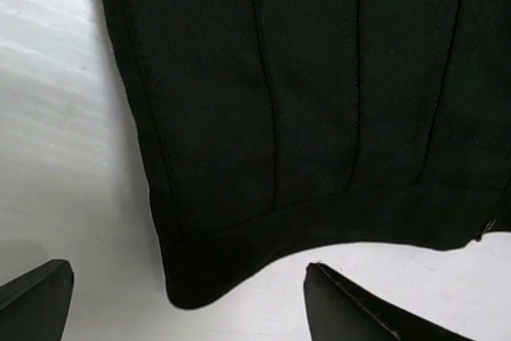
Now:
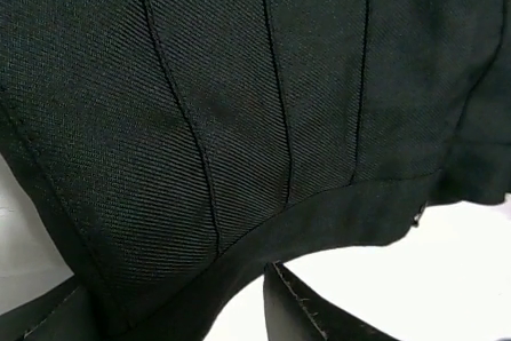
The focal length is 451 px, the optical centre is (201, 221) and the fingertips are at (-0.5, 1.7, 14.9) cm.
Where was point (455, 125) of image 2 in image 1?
out of view
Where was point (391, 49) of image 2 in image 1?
[475, 61]
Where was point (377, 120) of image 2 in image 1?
[451, 126]
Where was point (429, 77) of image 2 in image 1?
[509, 92]
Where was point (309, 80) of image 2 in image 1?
[388, 75]
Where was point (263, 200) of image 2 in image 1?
[326, 175]
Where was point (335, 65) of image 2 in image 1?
[416, 67]
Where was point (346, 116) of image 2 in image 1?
[421, 116]
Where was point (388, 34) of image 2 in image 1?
[473, 46]
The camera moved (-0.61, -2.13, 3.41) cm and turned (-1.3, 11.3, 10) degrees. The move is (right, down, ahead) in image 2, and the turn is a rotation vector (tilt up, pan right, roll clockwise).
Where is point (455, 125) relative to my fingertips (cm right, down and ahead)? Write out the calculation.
Same point in image 1: out of view, so can't triangulate
Depth by eye ≈ 21.0 cm
Right of the camera ≈ 12.0 cm
Down from the camera ≈ -4.5 cm
From the fingertips = (right, down, depth) − fingertips = (12.0, -4.5, 21.0) − (-0.5, 1.7, 14.9) = (12.5, -6.2, 6.1) cm
Would the fingertips close on that exact spot? no
